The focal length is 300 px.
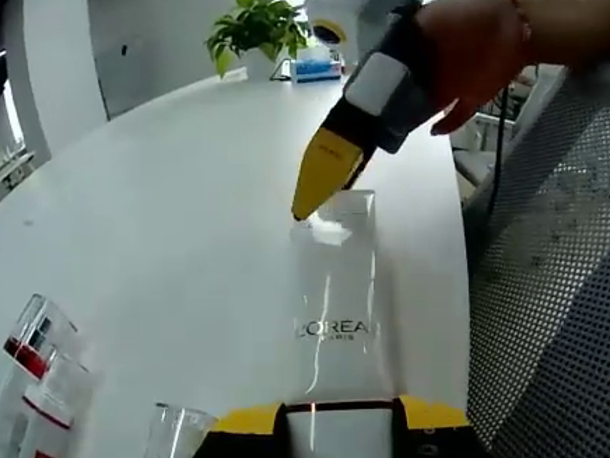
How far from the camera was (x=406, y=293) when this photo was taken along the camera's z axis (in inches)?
6.30

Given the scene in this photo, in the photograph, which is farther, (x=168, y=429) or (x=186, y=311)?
(x=186, y=311)

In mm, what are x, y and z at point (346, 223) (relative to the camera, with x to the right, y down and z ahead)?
(24, -3, 172)

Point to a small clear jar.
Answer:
[176, 433]

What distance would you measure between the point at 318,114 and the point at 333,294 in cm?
40.4

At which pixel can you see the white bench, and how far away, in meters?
(151,223), 0.251 meters

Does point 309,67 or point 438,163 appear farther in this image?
point 309,67

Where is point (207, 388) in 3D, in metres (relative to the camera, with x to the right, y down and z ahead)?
(-0.050, 0.076, 0.124)

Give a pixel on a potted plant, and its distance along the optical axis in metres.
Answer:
(256, 34), 0.838 metres

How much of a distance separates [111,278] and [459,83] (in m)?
0.287

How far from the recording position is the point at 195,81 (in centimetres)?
235.8

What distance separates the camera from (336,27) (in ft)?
0.562

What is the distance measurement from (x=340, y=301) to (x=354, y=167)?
7.0cm

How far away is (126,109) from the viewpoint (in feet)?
8.693

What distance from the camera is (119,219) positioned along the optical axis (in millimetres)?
270

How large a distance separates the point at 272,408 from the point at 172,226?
0.193m

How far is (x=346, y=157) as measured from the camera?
0.147 metres

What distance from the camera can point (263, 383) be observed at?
0.411 feet

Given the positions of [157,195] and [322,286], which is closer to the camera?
[322,286]

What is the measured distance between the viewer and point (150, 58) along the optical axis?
226.0cm
